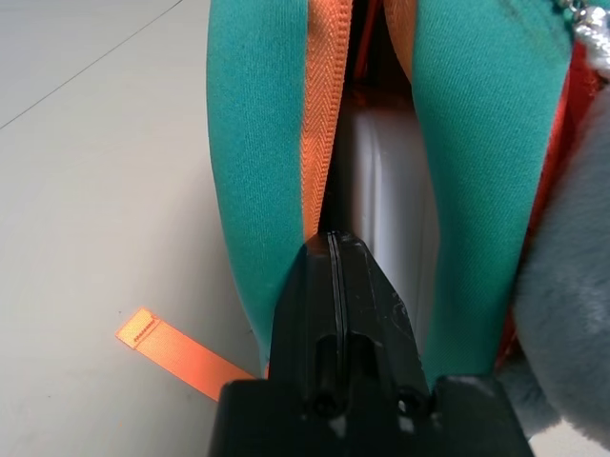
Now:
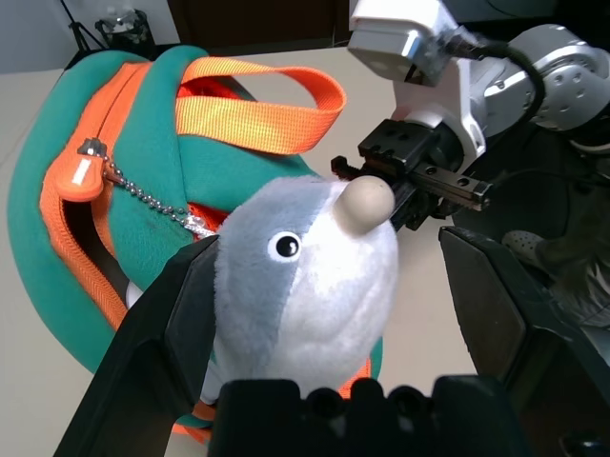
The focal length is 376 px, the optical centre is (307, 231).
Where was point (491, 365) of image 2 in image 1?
on the gripper
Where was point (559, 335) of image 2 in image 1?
on the gripper
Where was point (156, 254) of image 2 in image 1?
[506, 83]
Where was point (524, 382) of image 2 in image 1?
on the gripper
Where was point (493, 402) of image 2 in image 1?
on the gripper
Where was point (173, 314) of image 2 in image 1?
on the gripper
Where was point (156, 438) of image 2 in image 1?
on the gripper
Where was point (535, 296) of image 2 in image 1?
on the gripper
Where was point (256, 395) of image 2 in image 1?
on the gripper
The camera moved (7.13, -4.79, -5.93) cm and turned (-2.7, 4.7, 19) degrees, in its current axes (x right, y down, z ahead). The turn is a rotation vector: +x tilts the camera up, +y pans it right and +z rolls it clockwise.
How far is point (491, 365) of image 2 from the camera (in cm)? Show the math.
Same point in image 1: it moves with the camera, so can't triangulate
Depth by eye ≈ 8.8 cm
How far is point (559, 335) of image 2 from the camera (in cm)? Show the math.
Same point in image 1: it moves with the camera, so can't triangulate
Depth by eye ≈ 7.2 cm
